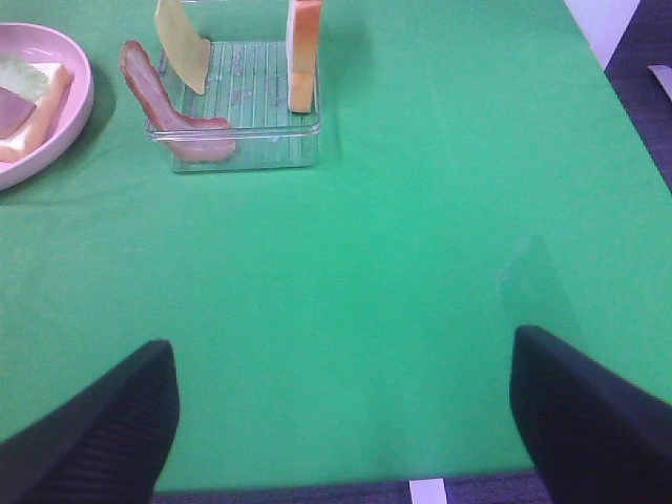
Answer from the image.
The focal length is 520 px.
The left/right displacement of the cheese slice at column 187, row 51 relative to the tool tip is 12.6 cm to the left.
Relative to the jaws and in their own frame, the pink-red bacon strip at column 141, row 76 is 13.7 cm to the left, 4.1 cm up and 30.7 cm forward.
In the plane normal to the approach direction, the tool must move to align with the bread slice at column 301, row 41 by 1.9 cm to the left and 6.5 cm up.
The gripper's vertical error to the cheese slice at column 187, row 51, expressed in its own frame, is 5.5 cm up.
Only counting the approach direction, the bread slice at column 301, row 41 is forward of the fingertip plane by 33.3 cm.
